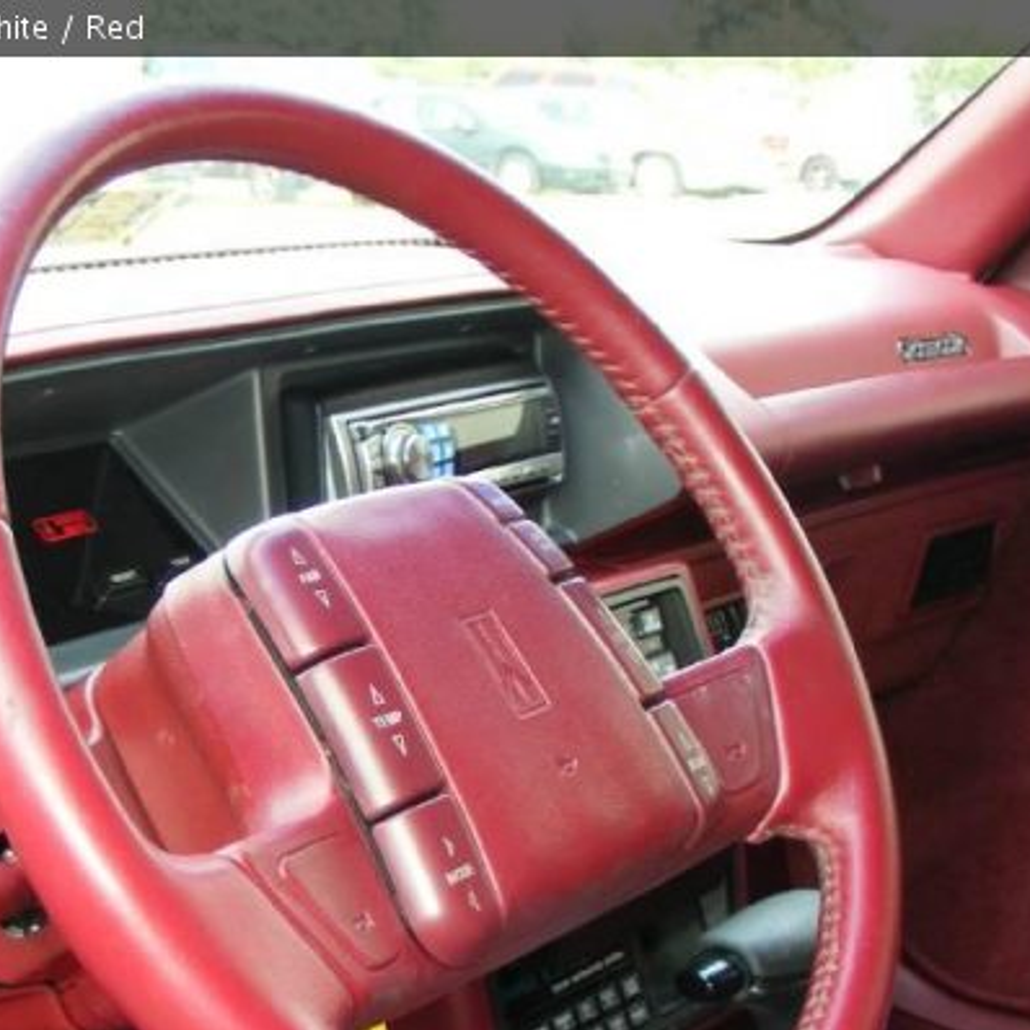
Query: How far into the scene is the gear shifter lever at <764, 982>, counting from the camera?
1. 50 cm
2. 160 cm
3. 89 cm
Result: 2. 160 cm
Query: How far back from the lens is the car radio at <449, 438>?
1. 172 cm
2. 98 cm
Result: 1. 172 cm
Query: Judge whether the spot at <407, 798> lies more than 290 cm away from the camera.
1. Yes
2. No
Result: 2. No
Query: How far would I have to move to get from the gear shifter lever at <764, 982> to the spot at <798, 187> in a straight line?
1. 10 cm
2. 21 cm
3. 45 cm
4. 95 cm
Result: 4. 95 cm
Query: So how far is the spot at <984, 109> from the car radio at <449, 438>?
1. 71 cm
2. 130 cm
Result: 1. 71 cm
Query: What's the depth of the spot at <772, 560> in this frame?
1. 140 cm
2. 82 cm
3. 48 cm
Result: 1. 140 cm
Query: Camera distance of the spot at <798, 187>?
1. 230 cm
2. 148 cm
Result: 1. 230 cm
